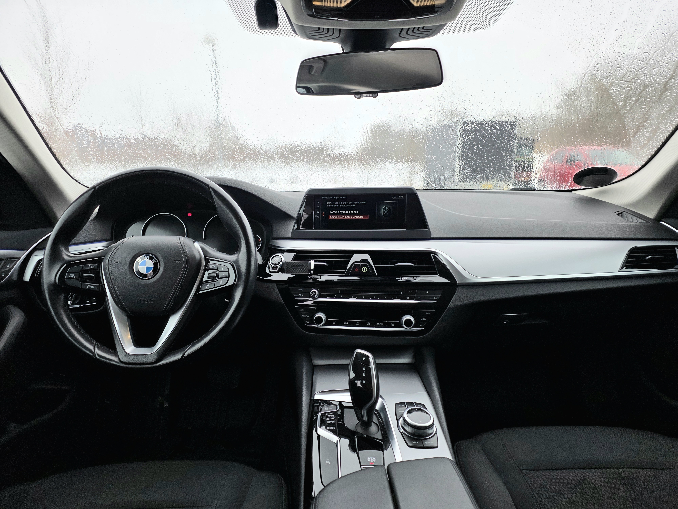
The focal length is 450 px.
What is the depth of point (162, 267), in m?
0.787
